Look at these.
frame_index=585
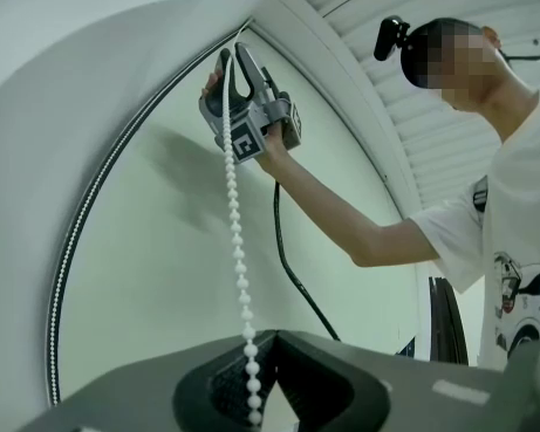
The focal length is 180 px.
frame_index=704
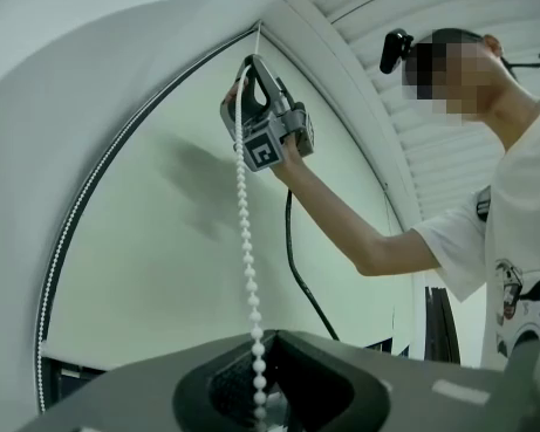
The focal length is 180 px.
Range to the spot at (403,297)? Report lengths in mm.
Depth: 1293 mm.
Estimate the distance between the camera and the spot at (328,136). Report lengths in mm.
Maybe 876 mm.
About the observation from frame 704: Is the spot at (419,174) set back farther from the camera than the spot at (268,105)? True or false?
true
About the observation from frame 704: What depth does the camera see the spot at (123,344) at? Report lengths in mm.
150 mm or so.
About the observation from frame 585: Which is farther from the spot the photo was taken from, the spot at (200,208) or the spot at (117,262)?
That would be the spot at (200,208).
